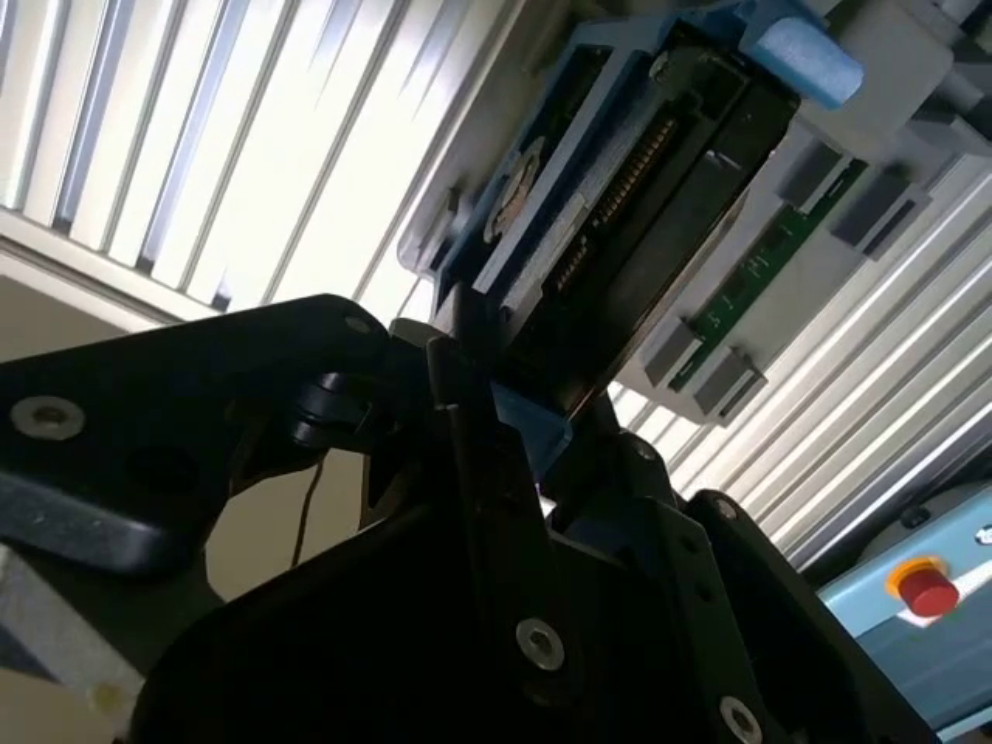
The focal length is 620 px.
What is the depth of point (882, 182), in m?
0.29
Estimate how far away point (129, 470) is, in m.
0.07
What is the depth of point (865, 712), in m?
0.08
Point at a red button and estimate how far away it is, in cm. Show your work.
Position in the image: (927, 592)
Edge pixels: (911, 609), (944, 576)
Apparent size = √((944 − 911)² + (609 − 576)²) = 47 px
Actual size ≈ 2.8 cm
Depth = focal length × actual size / apparent size = 620 × 2.8 / 47 = 36.9 cm
